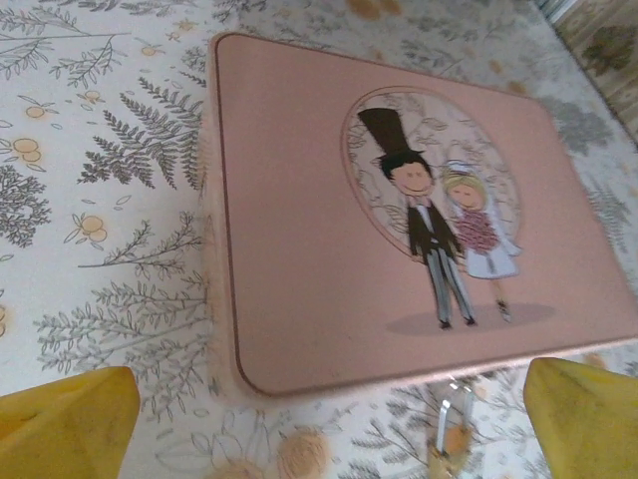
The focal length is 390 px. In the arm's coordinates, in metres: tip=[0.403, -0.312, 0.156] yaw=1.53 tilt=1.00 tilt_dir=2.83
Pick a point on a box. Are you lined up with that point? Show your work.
Box: at (330, 231)
Where the gripper would land, going straight down: (275, 402)
Error right in the image ≈ 0.019 m
Error up in the image ≈ 0.070 m
Image right, in the arm's axes = (cos(yaw), sin(yaw)) = (cos(1.53), sin(1.53)) = (0.041, 0.999)
Image up, in the arm's axes = (-sin(yaw), cos(yaw)) = (-0.999, 0.041)
Move = error right × image right + error up × image up = 0.019 × (0.041, 0.999) + 0.070 × (-0.999, 0.041) = (-0.069, 0.022) m
Target = tip + move = (0.403, -0.312) + (-0.069, 0.022) = (0.334, -0.290) m
Length of the move = √((-0.069)² + 0.022²) = 0.072 m
Lined up (within 0.02 m)? 0.072 ≥ 0.02, so no
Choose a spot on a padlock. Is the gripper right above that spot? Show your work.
Padlock: at (450, 439)
Where the gripper would land, going straight down: (275, 402)
Error right in the image ≈ 0.122 m
Error up in the image ≈ -0.010 m
Image right, in the arm's axes = (cos(yaw), sin(yaw)) = (cos(1.53), sin(1.53)) = (0.041, 0.999)
Image up, in the arm's axes = (-sin(yaw), cos(yaw)) = (-0.999, 0.041)
Move = error right × image right + error up × image up = 0.122 × (0.041, 0.999) + (-0.010) × (-0.999, 0.041) = (0.015, 0.121) m
Target = tip + move = (0.403, -0.312) + (0.015, 0.121) = (0.418, -0.191) m
Length of the move = √(0.015² + 0.121²) = 0.122 m
Lined up (within 0.02 m)? 0.122 ≥ 0.02, so no
